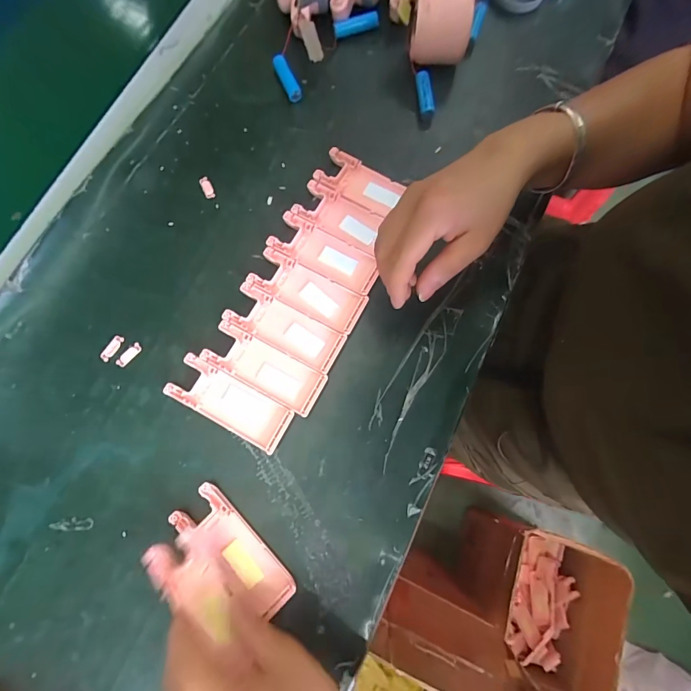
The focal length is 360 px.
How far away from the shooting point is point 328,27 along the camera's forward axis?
39.9 centimetres

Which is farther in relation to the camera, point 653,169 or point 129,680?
point 653,169

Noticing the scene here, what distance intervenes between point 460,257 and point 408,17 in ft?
0.901

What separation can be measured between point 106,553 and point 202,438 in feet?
0.363

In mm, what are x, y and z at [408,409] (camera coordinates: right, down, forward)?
(54, 55, 310)

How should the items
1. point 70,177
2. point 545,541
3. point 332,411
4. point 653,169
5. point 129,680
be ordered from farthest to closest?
1. point 545,541
2. point 332,411
3. point 70,177
4. point 653,169
5. point 129,680

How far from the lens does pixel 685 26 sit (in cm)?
58.7

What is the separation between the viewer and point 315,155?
0.368 meters

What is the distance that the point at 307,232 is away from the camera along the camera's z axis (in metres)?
0.342

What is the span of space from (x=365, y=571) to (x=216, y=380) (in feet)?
0.638

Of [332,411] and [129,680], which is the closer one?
[129,680]

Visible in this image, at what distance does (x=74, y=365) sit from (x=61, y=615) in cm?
19.3

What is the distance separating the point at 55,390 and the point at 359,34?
0.472 meters

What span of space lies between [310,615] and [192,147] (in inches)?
17.01

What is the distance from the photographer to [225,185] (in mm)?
358

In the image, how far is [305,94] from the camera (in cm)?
38.2

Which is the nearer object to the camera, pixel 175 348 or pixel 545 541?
pixel 175 348

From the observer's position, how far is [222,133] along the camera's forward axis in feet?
1.220

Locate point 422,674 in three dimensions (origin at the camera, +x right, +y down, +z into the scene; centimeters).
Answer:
(9.5, 40.7, 45.0)

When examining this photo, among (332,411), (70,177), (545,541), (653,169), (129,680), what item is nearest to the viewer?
(129,680)

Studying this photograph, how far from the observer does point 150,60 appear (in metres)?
0.382

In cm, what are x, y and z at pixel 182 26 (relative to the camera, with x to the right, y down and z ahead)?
(-17.9, -34.9, 39.8)

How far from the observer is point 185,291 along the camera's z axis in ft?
1.095
